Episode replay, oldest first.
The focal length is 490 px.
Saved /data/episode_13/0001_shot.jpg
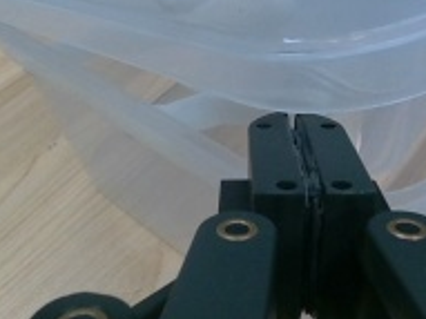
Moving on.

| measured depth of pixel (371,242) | 2.9 inches |
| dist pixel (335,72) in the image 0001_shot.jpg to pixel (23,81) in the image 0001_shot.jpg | 10.1 inches |
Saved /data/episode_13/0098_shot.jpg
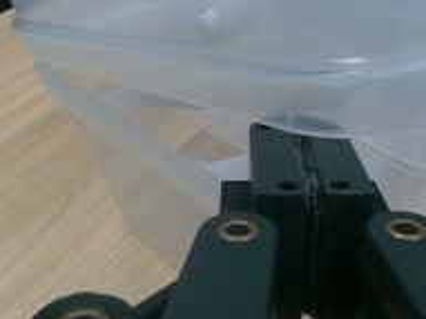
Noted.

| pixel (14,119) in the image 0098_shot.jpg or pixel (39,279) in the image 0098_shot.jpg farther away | Pixel (14,119) in the image 0098_shot.jpg |
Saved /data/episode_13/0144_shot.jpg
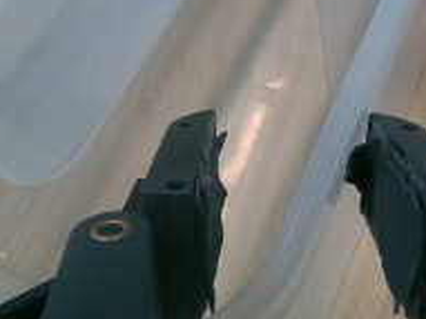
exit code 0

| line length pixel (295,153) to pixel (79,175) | 3.9 inches |
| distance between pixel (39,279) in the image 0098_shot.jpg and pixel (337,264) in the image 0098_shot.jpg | 7.8 inches |
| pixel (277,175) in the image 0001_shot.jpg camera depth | 3.5 inches |
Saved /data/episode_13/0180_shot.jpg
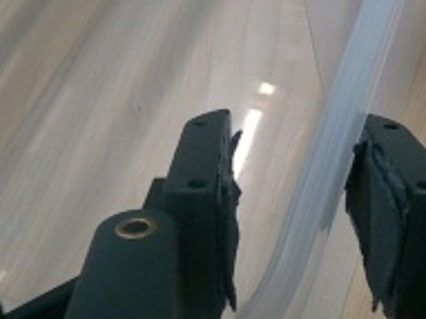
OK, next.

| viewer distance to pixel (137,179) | 8.4 inches |
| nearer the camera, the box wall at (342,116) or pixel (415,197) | Pixel (415,197) |
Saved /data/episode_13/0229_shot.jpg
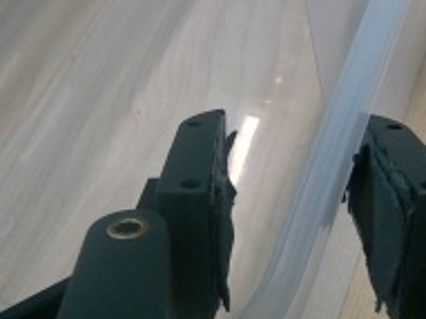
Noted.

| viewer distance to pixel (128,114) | 9.2 inches |
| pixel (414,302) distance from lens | 3.1 inches |
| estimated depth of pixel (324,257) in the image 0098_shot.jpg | 3.4 inches |
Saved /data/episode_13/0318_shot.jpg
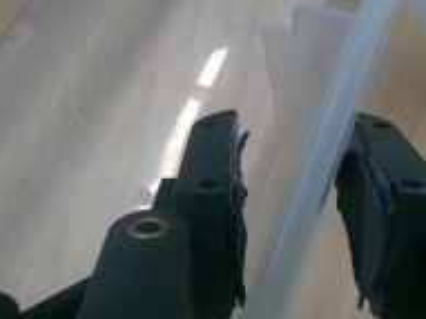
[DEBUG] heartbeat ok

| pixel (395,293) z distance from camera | 3.1 inches |
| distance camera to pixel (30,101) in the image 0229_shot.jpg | 10.2 inches |
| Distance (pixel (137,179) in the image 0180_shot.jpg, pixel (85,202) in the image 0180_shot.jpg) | 1.0 inches |
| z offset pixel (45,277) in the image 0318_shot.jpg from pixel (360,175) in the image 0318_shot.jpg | 3.7 inches |
